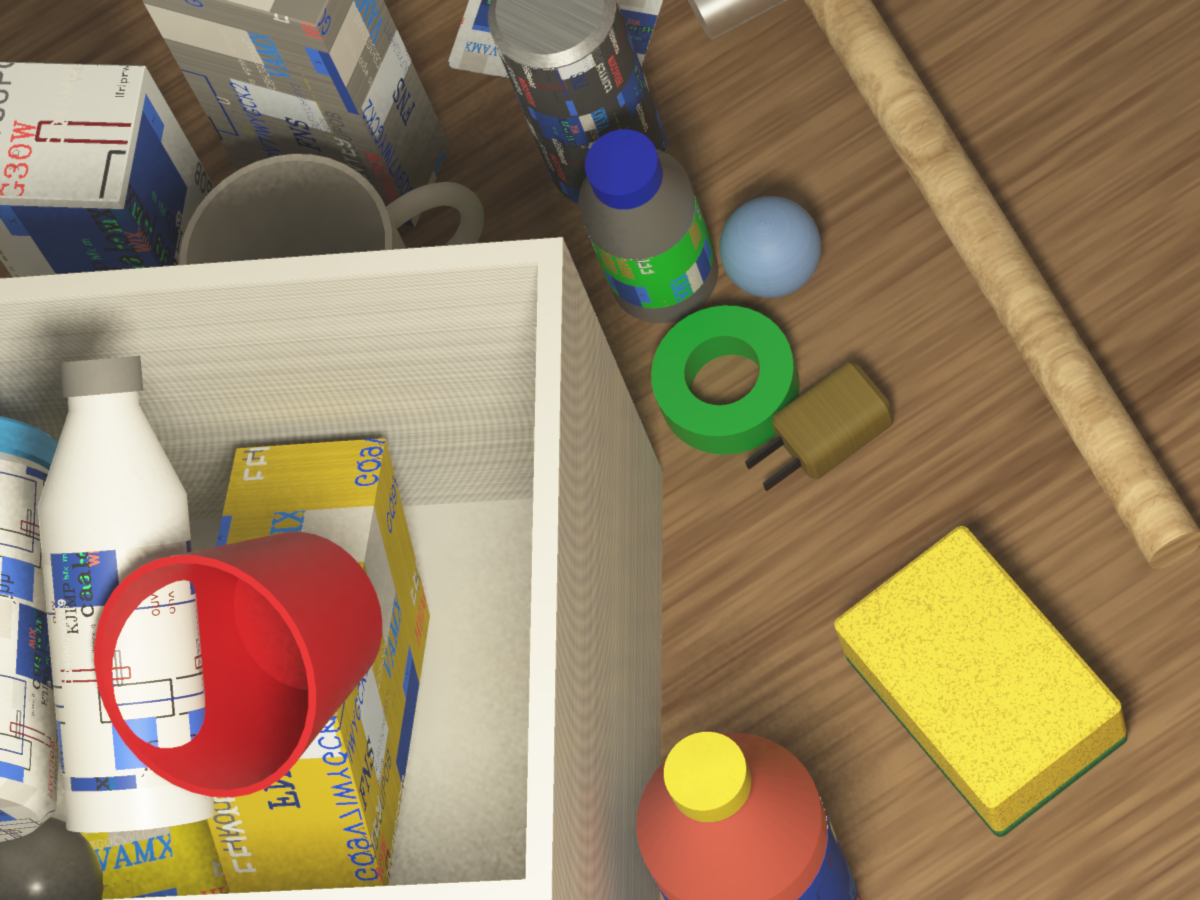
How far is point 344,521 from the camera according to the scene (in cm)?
170.7

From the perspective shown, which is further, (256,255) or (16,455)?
(256,255)

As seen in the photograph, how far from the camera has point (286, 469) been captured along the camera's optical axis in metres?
1.74

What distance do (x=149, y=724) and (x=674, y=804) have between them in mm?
194

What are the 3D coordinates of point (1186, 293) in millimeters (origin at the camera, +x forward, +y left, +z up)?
(1805, -244, 65)

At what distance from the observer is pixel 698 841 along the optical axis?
1584mm

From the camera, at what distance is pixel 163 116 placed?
5.971 feet

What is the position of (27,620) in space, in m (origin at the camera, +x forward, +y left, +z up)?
(1.662, 0.219, -0.065)

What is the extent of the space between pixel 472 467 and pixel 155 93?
20.5 cm

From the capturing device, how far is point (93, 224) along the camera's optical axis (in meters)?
1.79

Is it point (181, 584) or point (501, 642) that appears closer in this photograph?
point (181, 584)

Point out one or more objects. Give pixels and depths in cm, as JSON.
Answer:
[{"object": "charger", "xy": [827, 424], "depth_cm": 178.5}]

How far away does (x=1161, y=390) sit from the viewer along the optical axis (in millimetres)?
1789

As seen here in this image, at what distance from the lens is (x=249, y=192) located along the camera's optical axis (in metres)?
1.82

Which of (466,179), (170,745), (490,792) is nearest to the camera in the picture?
(170,745)

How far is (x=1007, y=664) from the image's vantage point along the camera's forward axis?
67.39 inches

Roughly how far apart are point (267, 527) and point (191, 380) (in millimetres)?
66

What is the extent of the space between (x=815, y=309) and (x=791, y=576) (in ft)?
0.40
